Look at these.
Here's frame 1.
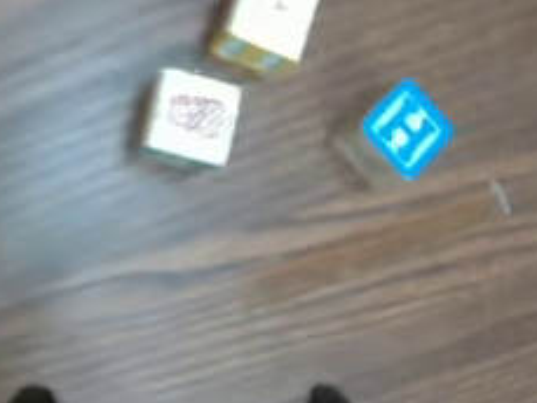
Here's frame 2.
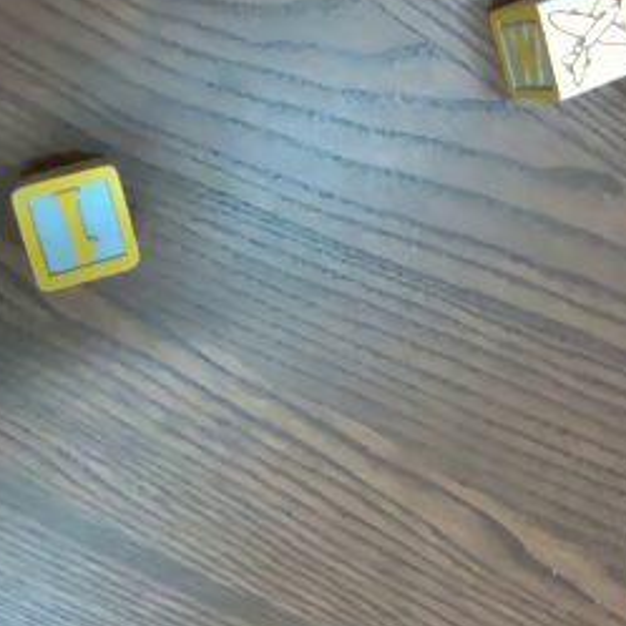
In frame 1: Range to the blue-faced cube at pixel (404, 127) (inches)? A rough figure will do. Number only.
12
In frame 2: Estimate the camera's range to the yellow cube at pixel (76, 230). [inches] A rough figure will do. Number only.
9
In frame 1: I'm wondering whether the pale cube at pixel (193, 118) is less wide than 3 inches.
Yep.
